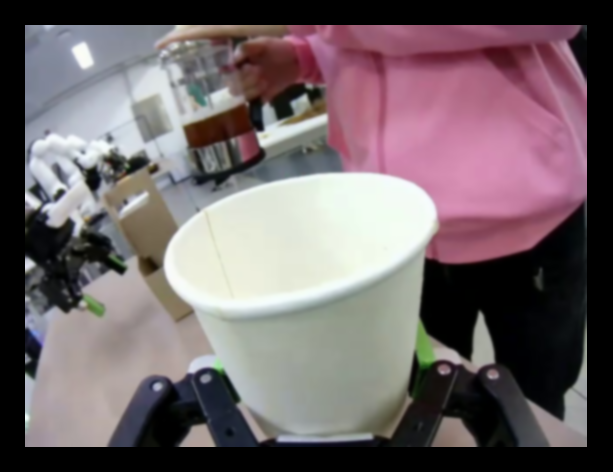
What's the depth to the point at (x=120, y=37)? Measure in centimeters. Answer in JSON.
{"value_cm": 313.8}

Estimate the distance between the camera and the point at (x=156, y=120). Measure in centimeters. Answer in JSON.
{"value_cm": 502.2}

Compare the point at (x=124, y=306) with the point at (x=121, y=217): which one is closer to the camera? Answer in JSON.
{"value": "point at (x=121, y=217)"}

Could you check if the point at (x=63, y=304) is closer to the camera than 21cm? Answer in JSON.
{"value": false}

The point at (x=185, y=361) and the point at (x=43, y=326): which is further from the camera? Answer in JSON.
{"value": "point at (x=43, y=326)"}

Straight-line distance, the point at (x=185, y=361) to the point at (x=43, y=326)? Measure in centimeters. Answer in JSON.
{"value_cm": 214.8}

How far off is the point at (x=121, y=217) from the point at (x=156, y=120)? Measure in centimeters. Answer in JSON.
{"value_cm": 560.1}

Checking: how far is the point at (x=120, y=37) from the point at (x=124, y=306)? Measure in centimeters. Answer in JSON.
{"value_cm": 444.1}

